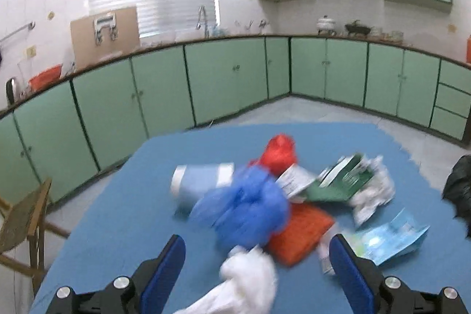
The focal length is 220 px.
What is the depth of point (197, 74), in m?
1.621
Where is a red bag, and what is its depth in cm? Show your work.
Pixel: (280, 152)
Edges: (267, 145), (293, 164)
Size in pixels = sqrt((293 - 267)^2 + (164 - 145)^2) = 32 px
Real size ≈ 4.6 cm
Distance = focal length * real size / size in pixels = 220 * 4.6 / 32 = 31.6 cm
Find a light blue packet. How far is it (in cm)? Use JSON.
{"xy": [389, 239], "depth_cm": 20.6}
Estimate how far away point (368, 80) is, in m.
1.888
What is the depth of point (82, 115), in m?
1.065
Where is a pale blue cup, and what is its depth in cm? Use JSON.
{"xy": [198, 185], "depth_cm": 26.0}
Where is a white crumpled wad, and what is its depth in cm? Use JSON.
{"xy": [235, 301], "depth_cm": 14.6}
